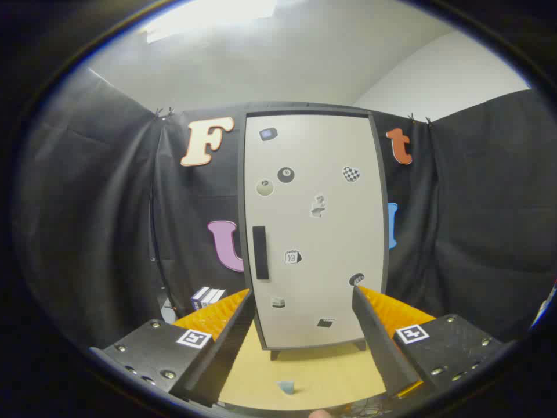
Q1. Work out how far the dark vertical handle @ (260,252) is from the camera's viewpoint. (Unit: centimeters)
A1. It's roughly 44.5 centimeters from the lens.

Q2. Quick check: how far is the pale door @ (329,221) from the dark vertical handle @ (260,252) in centimeters?
A2. I'd say 18.8 centimeters.

Q3. how far away is the pale door @ (329,221) from the camera in this shot
(Unit: centimeters)
A3. 44.6 centimeters.

Q4. depth from camera for point (191,262)
(Unit: centimeters)
A4. I'd say 97.4 centimeters.

Q5. Taking depth into account, what's the distance between point (386,338) and point (416,245) in centimeters?
A5. Close to 115.6 centimeters.

Q6. Who's farther from the camera here, point (451,301) or point (167,262)?
A6. Point (167,262).

